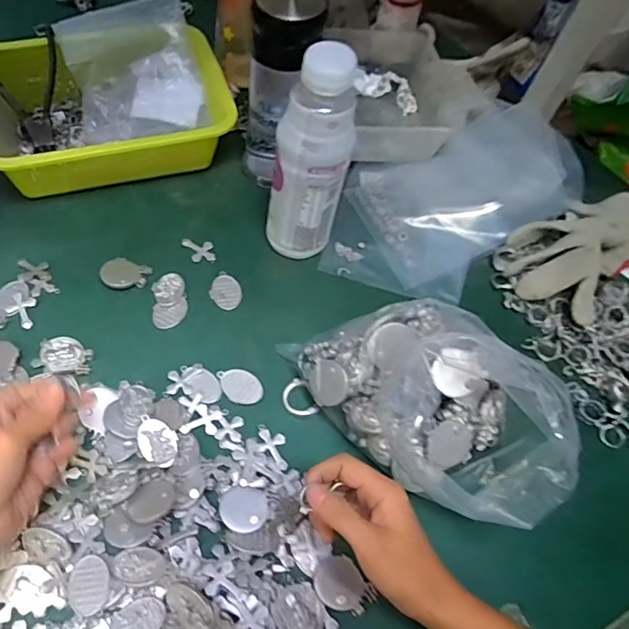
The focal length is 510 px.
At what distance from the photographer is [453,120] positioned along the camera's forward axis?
668 mm

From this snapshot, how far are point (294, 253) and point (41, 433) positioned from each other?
0.330m

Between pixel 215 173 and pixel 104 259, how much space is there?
0.566 ft

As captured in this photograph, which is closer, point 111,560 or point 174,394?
point 111,560

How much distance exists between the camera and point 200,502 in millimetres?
392

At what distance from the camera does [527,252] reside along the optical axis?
0.622 m

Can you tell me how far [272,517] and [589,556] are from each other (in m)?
0.275

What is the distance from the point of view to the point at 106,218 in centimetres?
53.9

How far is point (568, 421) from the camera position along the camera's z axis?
14.84 inches

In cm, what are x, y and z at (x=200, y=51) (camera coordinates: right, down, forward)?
(-13.7, -29.7, 61.7)

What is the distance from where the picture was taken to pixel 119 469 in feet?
1.284

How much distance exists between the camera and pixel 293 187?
0.485 meters

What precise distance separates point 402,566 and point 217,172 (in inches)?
18.51

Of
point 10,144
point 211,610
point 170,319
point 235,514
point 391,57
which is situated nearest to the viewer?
point 211,610

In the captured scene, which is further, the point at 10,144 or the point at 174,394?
the point at 10,144

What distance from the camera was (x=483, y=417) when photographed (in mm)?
433

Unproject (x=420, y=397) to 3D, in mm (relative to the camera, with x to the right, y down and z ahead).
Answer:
(82, 69, 416)

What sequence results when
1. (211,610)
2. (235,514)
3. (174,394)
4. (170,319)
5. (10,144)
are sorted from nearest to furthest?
1. (211,610)
2. (235,514)
3. (174,394)
4. (170,319)
5. (10,144)

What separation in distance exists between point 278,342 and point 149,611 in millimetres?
266

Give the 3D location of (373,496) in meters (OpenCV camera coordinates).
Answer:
(0.037, 0.120, 0.328)

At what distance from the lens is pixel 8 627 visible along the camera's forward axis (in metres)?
0.313

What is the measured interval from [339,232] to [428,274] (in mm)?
107

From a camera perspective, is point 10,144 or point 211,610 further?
point 10,144
